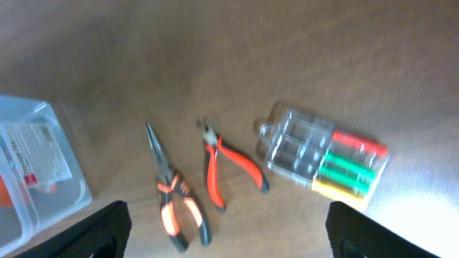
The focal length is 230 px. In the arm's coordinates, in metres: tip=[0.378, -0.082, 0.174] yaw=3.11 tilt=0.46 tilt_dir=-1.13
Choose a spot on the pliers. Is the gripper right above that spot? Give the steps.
Pliers: pixel (173, 183)
Where the gripper would land: (262, 154)
Gap right in the image: about -0.107 m
Gap up in the image: about -0.038 m
Image right, in the arm's axes = (cos(yaw), sin(yaw)) = (cos(3.11), sin(3.11)) = (-1.000, 0.032)
Image up, in the arm's axes = (-sin(yaw), cos(yaw)) = (-0.032, -1.000)
Move = gap right * image right + gap up * image up = -0.107 * (-1.000, 0.032) + (-0.038) * (-0.032, -1.000) = (0.108, 0.035) m
New position = tip + move = (0.378, -0.082) + (0.108, 0.035) = (0.486, -0.047) m
Length of the move = sqrt(0.108^2 + 0.035^2) = 0.114 m
Lined up (within 0.02 m)? 0.114 >= 0.02, so no
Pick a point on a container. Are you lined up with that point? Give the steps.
Container: pixel (45, 192)
Where the gripper would land: (262, 154)
Gap right in the image: about -0.243 m
Gap up in the image: about -0.046 m
Image right, in the arm's axes = (cos(yaw), sin(yaw)) = (cos(3.11), sin(3.11)) = (-1.000, 0.032)
Image up, in the arm's axes = (-sin(yaw), cos(yaw)) = (-0.032, -1.000)
Move = gap right * image right + gap up * image up = -0.243 * (-1.000, 0.032) + (-0.046) * (-0.032, -1.000) = (0.244, 0.038) m
New position = tip + move = (0.378, -0.082) + (0.244, 0.038) = (0.622, -0.044) m
Length of the move = sqrt(0.244^2 + 0.038^2) = 0.247 m
Lined up (within 0.02 m)? 0.247 >= 0.02, so no
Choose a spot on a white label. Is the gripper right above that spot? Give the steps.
White label: pixel (36, 155)
Where the gripper would land: (262, 154)
Gap right in the image: about -0.262 m
Gap up in the image: about -0.003 m
Image right, in the arm's axes = (cos(yaw), sin(yaw)) = (cos(3.11), sin(3.11)) = (-1.000, 0.032)
Image up, in the arm's axes = (-sin(yaw), cos(yaw)) = (-0.032, -1.000)
Move = gap right * image right + gap up * image up = -0.262 * (-1.000, 0.032) + (-0.003) * (-0.032, -1.000) = (0.262, -0.005) m
New position = tip + move = (0.378, -0.082) + (0.262, -0.005) = (0.640, -0.087) m
Length of the move = sqrt(0.262^2 + (-0.005)^2) = 0.262 m
Lined up (within 0.02 m)? 0.262 >= 0.02, so no
